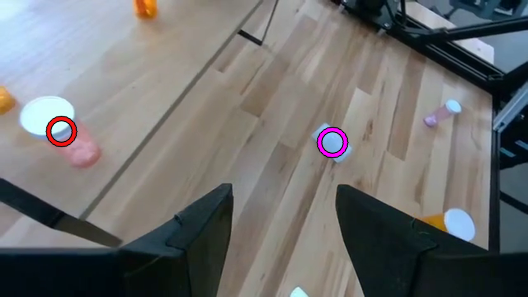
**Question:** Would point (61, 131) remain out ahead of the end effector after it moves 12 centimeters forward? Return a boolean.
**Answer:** false

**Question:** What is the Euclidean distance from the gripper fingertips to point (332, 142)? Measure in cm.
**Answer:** 33.0 centimeters

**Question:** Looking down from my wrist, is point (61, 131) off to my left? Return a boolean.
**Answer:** true

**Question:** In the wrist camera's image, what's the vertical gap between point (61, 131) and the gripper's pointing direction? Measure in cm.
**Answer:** 1.3 centimeters up

